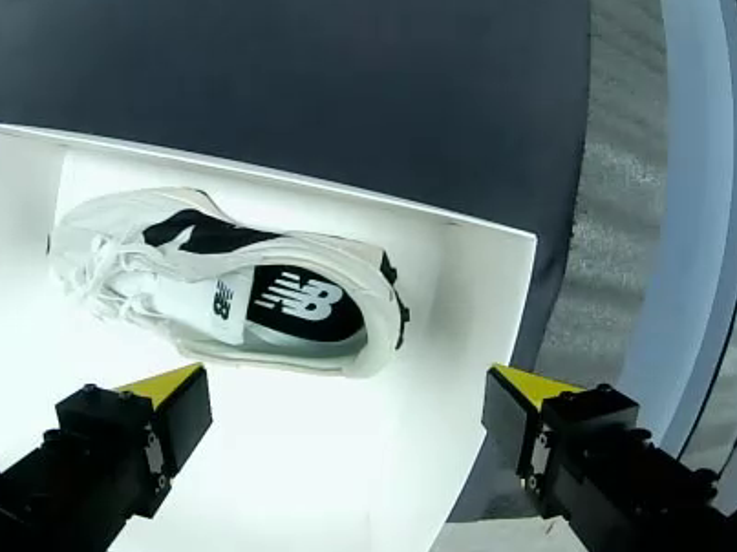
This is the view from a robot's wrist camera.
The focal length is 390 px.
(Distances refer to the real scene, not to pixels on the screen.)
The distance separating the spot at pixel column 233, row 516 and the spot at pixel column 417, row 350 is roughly 10.4 in.
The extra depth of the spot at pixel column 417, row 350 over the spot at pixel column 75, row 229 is 3.5 in.
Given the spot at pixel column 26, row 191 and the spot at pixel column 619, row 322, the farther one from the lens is the spot at pixel column 619, row 322.
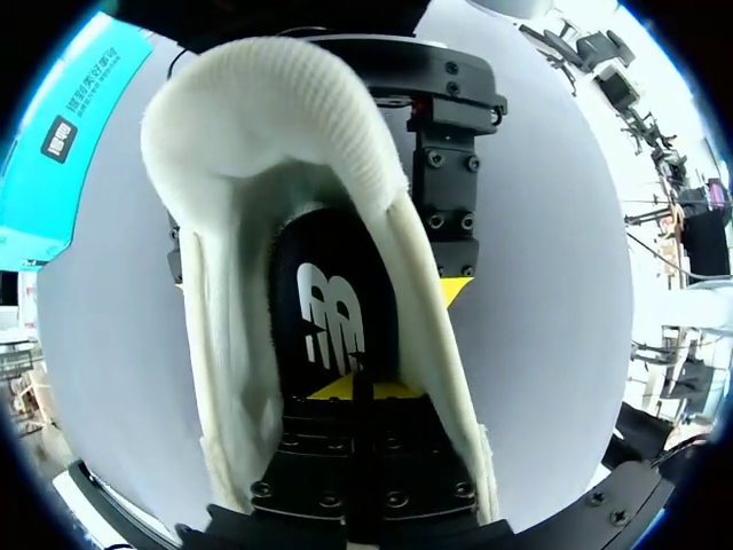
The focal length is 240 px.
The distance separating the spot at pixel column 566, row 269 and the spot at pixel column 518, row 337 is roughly 3.0 in.
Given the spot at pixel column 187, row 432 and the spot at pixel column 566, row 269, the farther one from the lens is the spot at pixel column 566, row 269.
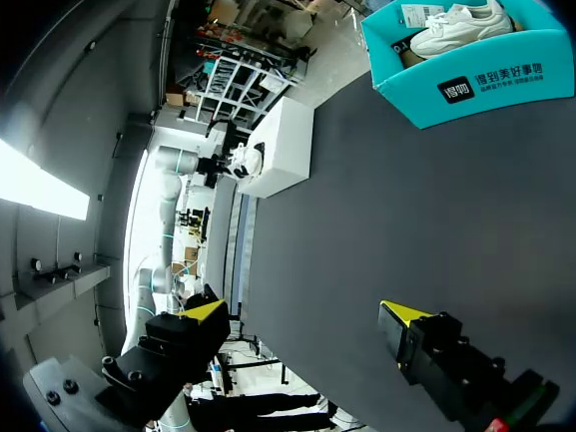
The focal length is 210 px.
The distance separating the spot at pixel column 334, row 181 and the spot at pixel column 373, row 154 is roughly 5.7 in.
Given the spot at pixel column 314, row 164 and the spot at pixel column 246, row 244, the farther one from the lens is the spot at pixel column 246, row 244.
